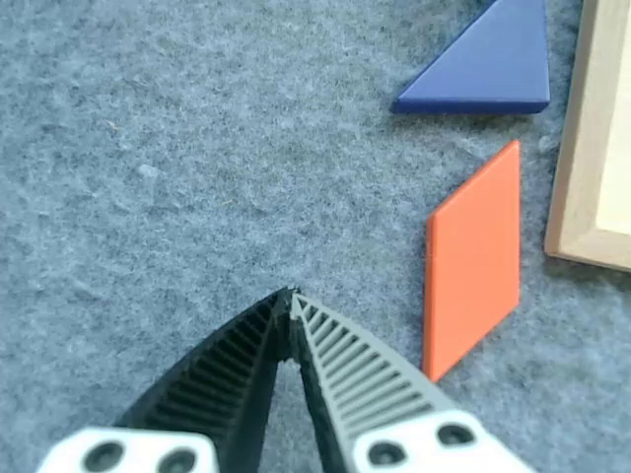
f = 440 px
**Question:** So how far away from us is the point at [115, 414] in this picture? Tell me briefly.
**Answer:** 13.1 cm, roughly.

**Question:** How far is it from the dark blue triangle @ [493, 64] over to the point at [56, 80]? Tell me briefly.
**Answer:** ~13.3 cm

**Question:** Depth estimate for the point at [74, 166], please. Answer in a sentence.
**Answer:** The point at [74, 166] sits about 13.7 cm away.

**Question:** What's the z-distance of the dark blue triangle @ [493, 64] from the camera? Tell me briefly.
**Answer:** About 13.1 cm from the camera.

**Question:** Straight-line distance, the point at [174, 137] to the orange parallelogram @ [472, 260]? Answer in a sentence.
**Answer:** I get 9.7 cm.

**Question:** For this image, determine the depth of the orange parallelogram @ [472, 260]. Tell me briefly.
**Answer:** Approximately 12.7 cm.

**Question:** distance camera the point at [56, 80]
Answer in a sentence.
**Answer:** It's 14.0 cm away.

